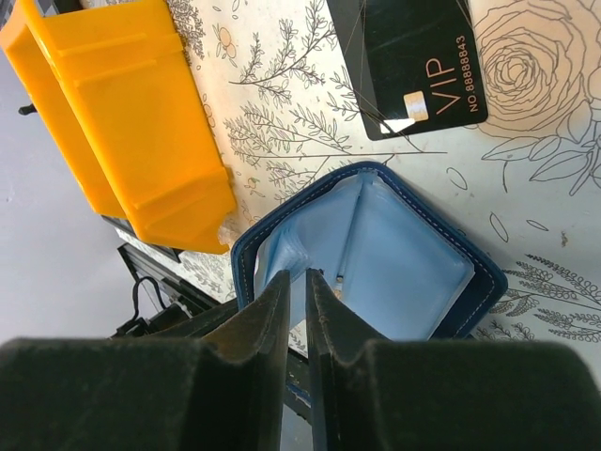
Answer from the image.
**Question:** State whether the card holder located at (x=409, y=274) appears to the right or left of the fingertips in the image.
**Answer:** Right

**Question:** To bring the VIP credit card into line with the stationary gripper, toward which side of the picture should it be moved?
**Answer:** Left

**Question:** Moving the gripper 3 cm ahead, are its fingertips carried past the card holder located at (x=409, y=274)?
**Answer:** Yes

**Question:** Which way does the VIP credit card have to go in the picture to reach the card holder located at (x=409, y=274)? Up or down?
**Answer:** Down

